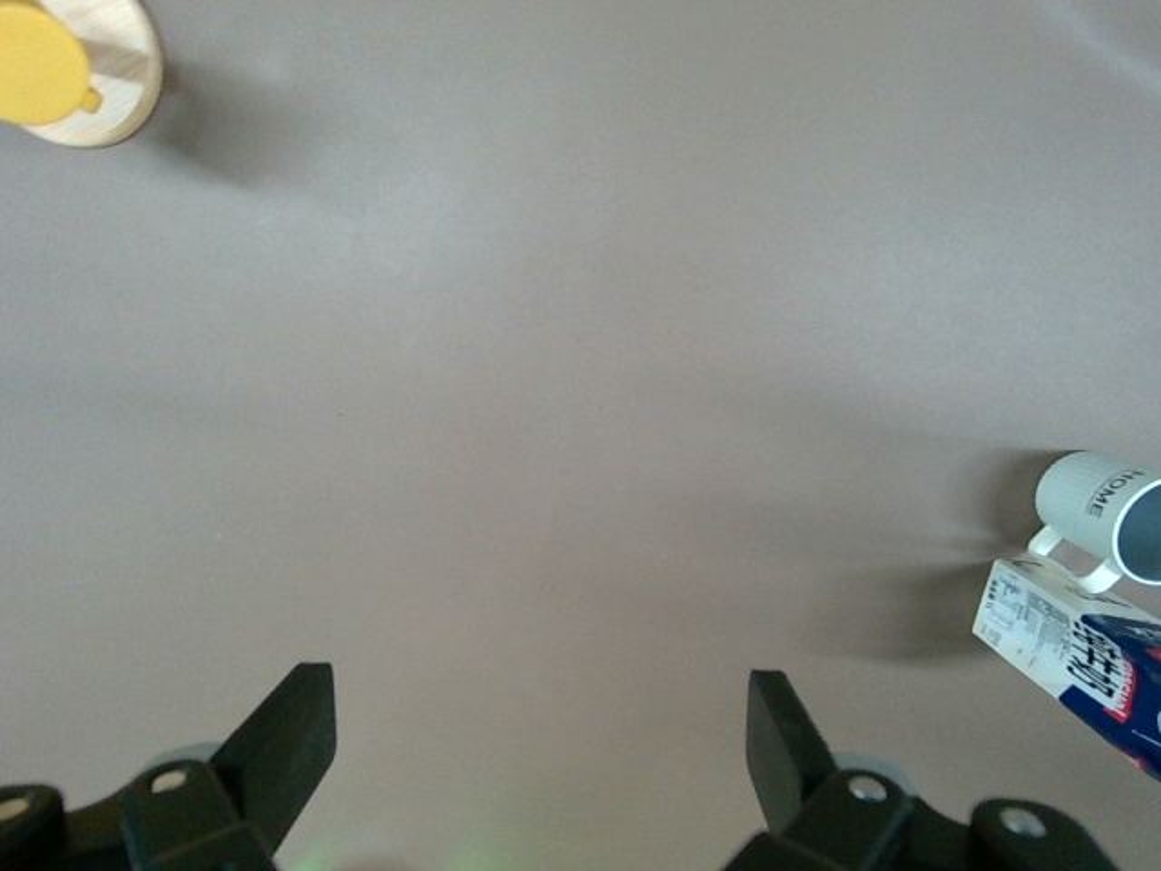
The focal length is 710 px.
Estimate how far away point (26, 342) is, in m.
0.565
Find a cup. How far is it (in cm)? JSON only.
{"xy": [1098, 503], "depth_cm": 51.8}
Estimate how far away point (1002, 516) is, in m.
0.599
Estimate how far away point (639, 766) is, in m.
0.649
